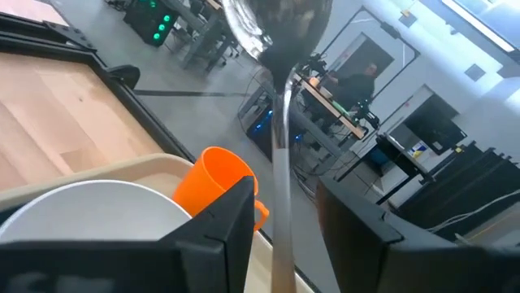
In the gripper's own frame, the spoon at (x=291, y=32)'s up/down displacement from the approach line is 61 mm up.
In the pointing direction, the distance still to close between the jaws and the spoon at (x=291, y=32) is 26 mm.
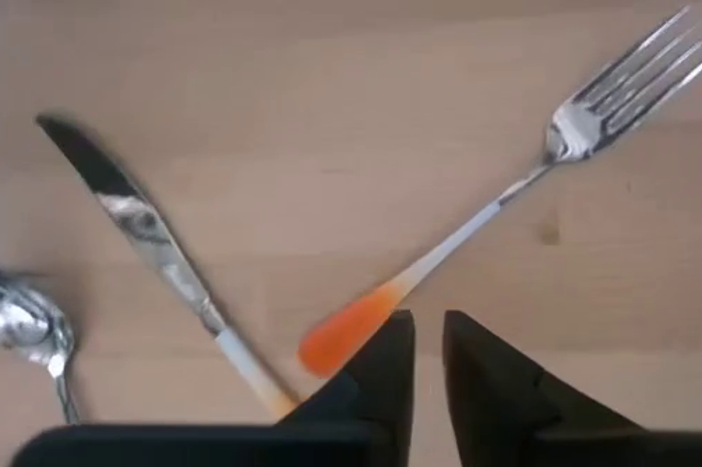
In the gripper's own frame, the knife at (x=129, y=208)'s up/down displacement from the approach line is 3 mm up.
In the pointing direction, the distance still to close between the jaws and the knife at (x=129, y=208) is 97 mm.
